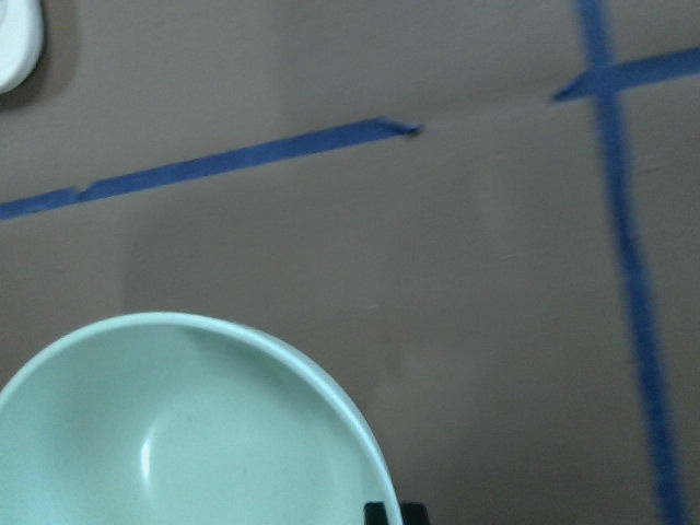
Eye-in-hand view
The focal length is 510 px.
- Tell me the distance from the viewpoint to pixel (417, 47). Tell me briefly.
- It's about 21.6 cm away.
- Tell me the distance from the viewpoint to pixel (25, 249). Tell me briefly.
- It's about 29.6 cm away.
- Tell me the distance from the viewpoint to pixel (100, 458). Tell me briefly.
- It's about 19.5 cm away.
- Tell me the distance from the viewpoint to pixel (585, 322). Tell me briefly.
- It's about 20.7 cm away.
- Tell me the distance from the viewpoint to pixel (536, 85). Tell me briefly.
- It's about 20.4 cm away.
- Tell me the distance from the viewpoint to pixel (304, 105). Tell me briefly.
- It's about 23.4 cm away.
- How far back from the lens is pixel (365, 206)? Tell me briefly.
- I'd say 23.0 cm.
